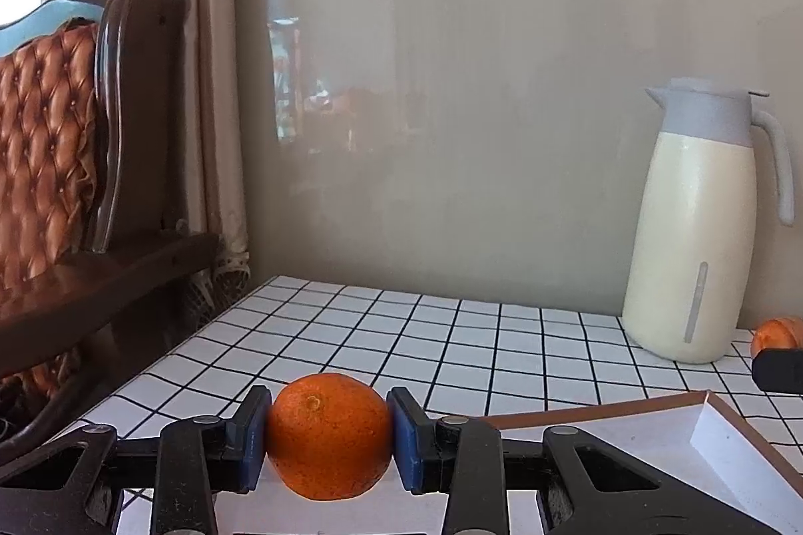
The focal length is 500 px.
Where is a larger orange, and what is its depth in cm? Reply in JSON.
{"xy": [328, 433], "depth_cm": 12.1}
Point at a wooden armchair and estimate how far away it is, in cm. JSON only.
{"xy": [17, 180], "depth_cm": 54.1}
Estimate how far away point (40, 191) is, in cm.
52.4
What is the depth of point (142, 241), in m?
0.55
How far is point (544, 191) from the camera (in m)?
0.54
